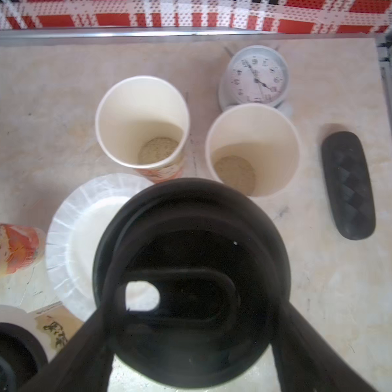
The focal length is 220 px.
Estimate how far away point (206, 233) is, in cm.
8.8
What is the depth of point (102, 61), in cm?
41.1
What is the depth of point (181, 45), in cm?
41.7
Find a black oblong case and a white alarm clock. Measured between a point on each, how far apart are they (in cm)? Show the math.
Black oblong case: pixel (347, 185), depth ≈ 33.5 cm
White alarm clock: pixel (253, 75), depth ≈ 35.8 cm
Difference in the image plane ≈ 21.5 cm
Depth difference = 35.8 − 33.5 = 2.3 cm
Straight-line distance = √(difference in the image plane² + depth difference²) = √(21.5² + 2.3²) = 21.6 cm
